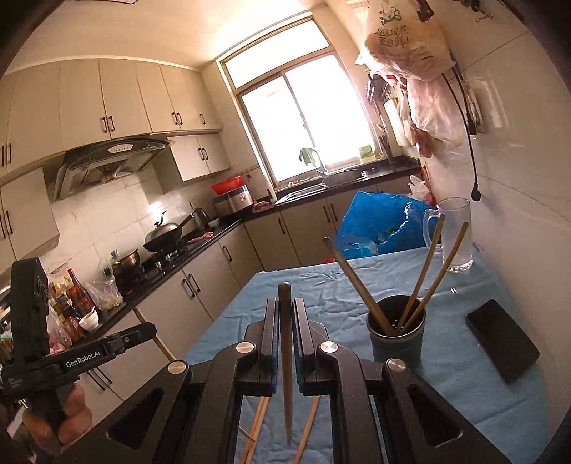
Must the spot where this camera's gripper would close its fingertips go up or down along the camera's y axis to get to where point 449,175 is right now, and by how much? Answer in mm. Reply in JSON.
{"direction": "up", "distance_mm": 344}

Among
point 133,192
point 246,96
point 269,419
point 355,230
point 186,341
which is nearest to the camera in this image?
point 269,419

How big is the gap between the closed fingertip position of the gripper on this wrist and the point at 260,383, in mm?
65

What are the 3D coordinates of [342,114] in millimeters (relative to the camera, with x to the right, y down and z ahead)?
(565, -1244, 1716)

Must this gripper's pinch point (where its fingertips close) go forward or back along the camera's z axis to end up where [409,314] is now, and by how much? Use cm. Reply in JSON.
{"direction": "forward", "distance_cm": 12.9}

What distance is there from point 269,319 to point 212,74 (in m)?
2.721

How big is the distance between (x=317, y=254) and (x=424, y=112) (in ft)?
4.430

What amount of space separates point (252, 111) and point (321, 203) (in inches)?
53.79

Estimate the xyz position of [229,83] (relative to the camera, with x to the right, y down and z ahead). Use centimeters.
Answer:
(-57.1, -180.6, 187.4)

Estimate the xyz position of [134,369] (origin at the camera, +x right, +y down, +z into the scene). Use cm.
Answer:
(-72.0, 60.0, 77.1)

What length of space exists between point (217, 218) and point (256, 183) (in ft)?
1.939

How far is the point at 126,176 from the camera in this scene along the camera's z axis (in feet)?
4.613

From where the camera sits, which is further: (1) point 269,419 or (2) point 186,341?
(2) point 186,341

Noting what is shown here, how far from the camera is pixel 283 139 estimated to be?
2.046 meters

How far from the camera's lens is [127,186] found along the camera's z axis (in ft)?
4.637

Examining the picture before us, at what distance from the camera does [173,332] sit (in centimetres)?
105.1

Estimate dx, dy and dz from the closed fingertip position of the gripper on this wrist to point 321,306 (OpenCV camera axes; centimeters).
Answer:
(9.1, 9.9, 35.6)

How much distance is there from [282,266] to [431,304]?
159.1cm

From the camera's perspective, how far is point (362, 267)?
1.846 ft

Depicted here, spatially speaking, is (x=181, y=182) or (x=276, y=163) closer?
(x=181, y=182)

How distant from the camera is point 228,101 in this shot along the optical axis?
75.44 inches

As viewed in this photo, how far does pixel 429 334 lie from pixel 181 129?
6.688 ft

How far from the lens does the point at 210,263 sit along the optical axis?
1.425 meters

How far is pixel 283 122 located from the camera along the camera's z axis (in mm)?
1959

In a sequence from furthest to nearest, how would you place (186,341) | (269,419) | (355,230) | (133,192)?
(133,192) > (186,341) > (355,230) > (269,419)

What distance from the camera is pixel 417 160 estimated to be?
115.7 centimetres
